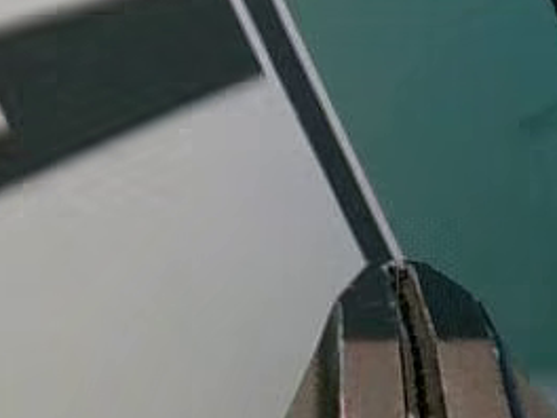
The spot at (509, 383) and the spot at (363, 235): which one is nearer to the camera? The spot at (509, 383) is the nearer one.
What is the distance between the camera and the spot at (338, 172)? Looks like 148.7 cm.
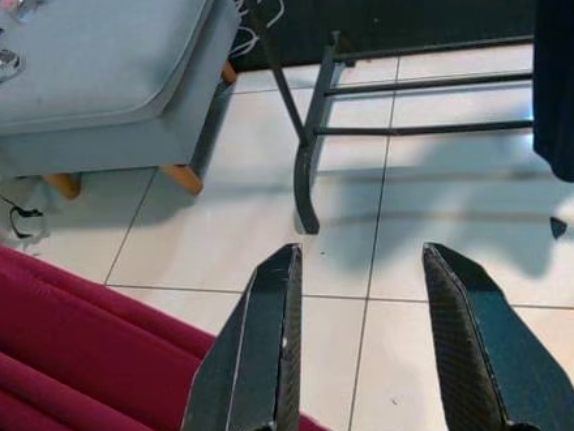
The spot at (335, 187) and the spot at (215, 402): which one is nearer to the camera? The spot at (215, 402) is the nearer one.
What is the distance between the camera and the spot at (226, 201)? Looks like 107.3 cm.
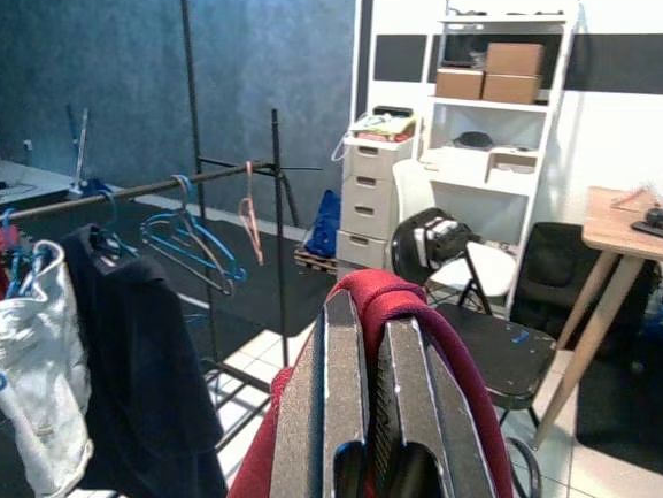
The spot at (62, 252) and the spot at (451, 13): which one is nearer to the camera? The spot at (62, 252) is the nearer one.
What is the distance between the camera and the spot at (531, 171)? Looks like 177.8 cm.
